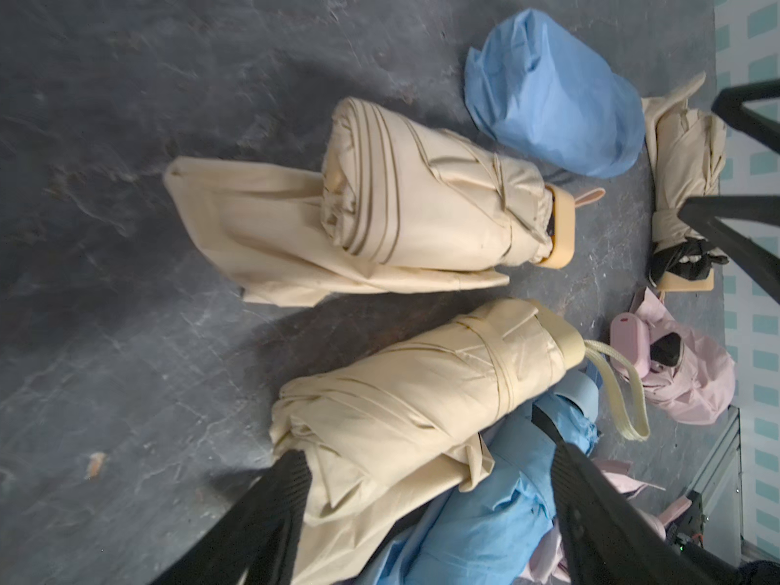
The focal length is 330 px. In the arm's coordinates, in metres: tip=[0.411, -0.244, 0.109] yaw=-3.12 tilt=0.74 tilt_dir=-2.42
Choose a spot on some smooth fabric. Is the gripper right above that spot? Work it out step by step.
Smooth fabric: pixel (547, 98)
Where the gripper would land: (363, 417)
Offset right in the image ~ 0.109 m
Offset up in the image ~ 0.147 m
Image right, in the arm's axes = (cos(yaw), sin(yaw)) = (cos(-3.12), sin(-3.12)) = (-1.000, -0.022)
Image up, in the arm's axes = (-sin(yaw), cos(yaw)) = (0.022, -1.000)
Move = offset right * image right + offset up * image up = 0.109 * (-1.000, -0.022) + 0.147 * (0.022, -1.000) = (-0.106, -0.149) m
Goal = tip + move = (0.411, -0.244) + (-0.106, -0.149) = (0.305, -0.393) m
Length of the move = sqrt((-0.106)**2 + (-0.149)**2) = 0.183 m
Lined up (within 0.02 m)? 0.183 >= 0.02, so no
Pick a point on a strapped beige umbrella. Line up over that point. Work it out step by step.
Strapped beige umbrella: pixel (420, 210)
Where the gripper would land: (363, 417)
Offset right in the image ~ 0.025 m
Offset up in the image ~ 0.079 m
Image right, in the arm's axes = (cos(yaw), sin(yaw)) = (cos(-3.12), sin(-3.12)) = (-1.000, -0.022)
Image up, in the arm's axes = (-sin(yaw), cos(yaw)) = (0.022, -1.000)
Move = offset right * image right + offset up * image up = 0.025 * (-1.000, -0.022) + 0.079 * (0.022, -1.000) = (-0.023, -0.080) m
Goal = tip + move = (0.411, -0.244) + (-0.023, -0.080) = (0.388, -0.324) m
Length of the move = sqrt((-0.023)**2 + (-0.080)**2) = 0.083 m
Lined up to begin with (within 0.02 m)? 0.083 >= 0.02, so no
